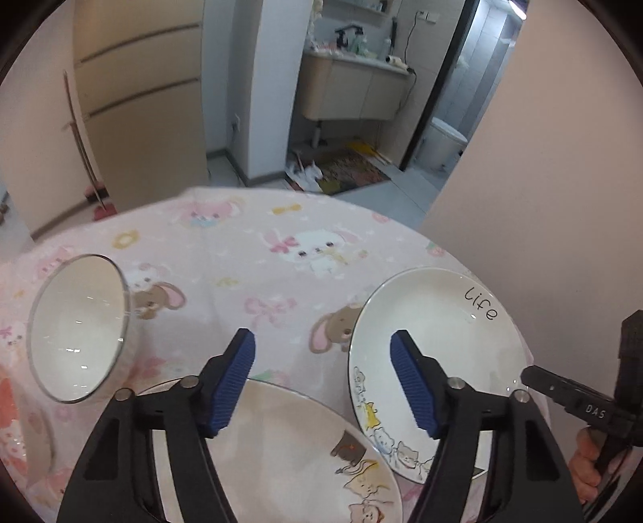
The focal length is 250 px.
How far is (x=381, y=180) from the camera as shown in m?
1.683

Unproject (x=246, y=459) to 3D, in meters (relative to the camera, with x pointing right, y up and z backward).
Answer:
(-0.050, -0.129, -0.126)

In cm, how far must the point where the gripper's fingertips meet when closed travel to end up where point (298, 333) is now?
7.3

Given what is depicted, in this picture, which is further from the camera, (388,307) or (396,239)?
(396,239)

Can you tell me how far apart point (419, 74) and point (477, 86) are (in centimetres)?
148.7

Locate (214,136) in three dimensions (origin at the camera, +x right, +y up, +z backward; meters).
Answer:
(-0.700, 0.882, -1.366)

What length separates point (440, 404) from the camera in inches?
2.50

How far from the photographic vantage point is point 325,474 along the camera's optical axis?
0.415ft

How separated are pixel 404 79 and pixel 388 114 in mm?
299

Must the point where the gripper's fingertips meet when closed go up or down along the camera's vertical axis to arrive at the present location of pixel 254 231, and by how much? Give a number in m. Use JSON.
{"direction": "up", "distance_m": 0.074}

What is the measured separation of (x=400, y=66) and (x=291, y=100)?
2.787ft

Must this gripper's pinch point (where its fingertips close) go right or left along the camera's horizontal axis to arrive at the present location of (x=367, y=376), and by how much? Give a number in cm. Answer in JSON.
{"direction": "right", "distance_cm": 3.7}

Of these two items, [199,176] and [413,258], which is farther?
[199,176]

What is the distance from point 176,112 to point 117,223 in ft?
2.713

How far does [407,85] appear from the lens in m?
1.269

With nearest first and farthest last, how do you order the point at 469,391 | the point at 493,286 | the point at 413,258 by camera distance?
the point at 469,391
the point at 413,258
the point at 493,286

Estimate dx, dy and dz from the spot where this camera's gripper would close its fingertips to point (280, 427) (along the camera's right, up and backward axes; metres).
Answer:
(-0.025, -0.065, -0.001)

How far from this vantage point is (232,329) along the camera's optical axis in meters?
0.190

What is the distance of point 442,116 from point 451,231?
2.812 meters

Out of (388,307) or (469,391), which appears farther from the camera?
(388,307)

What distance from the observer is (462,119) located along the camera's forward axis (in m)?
2.241

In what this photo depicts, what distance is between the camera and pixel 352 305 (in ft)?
0.735

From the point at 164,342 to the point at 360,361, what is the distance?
0.158m

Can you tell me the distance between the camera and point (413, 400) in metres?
0.078

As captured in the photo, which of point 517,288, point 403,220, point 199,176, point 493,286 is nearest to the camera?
point 517,288

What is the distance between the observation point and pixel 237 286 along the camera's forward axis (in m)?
0.213

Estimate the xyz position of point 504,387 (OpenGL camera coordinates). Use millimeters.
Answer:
(193, -124, -182)
